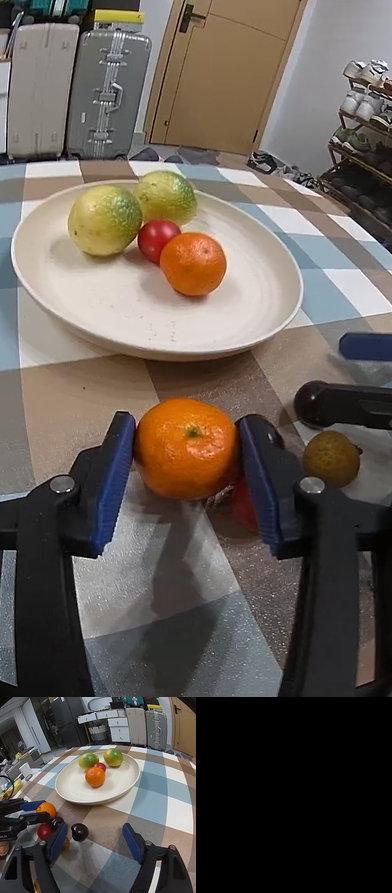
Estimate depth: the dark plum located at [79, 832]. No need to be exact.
~12 centimetres.
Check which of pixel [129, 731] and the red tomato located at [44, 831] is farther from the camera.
Pixel [129, 731].
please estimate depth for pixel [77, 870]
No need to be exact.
~10 centimetres.
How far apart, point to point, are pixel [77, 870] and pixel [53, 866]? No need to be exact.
~5 centimetres.
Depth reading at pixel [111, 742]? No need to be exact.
~180 centimetres.
